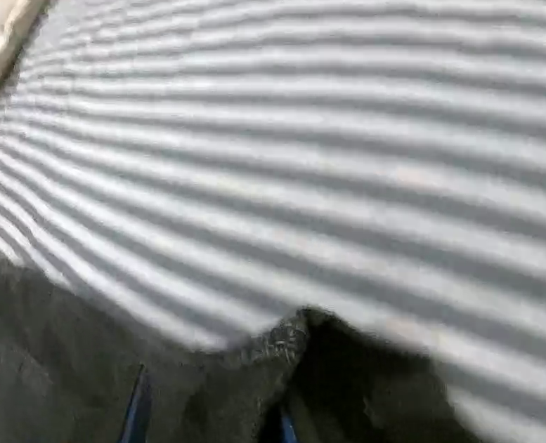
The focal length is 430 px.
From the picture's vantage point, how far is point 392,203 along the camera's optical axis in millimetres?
147

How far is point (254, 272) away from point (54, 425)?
138 mm

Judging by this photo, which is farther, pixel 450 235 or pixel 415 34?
pixel 415 34

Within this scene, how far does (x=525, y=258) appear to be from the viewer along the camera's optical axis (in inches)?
4.61

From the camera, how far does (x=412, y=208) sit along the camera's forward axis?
0.143 metres

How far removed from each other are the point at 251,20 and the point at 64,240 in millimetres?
178

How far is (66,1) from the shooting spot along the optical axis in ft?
1.467

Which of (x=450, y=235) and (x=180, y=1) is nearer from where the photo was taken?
(x=450, y=235)

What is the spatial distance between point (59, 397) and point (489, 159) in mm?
226

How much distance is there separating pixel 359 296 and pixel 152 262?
106 millimetres

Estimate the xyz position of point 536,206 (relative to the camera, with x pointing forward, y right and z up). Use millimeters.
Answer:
(120, 84, 7)

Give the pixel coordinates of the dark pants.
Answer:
(248, 372)

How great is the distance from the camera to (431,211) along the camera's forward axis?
13.9 cm

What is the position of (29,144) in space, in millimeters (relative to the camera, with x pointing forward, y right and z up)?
(348, -219, 76)

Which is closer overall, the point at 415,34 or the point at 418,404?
the point at 418,404

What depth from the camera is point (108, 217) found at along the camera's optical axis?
0.770ft

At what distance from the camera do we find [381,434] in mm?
116

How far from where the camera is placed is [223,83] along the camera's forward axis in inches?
8.54
